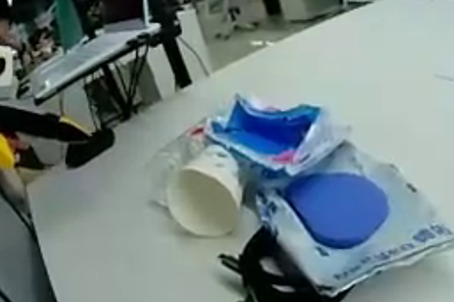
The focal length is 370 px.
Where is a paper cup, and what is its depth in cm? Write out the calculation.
Pixel: (205, 188)
Edges: (168, 190), (241, 190)
Size in the image = 241 - 168 = 73 px
Actual size ≈ 6.6 cm
Depth = focal length × actual size / size in the image = 370 × 6.6 / 73 = 33.5 cm
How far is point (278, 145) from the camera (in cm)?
36.6
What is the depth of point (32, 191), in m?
0.539
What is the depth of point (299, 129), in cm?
34.9
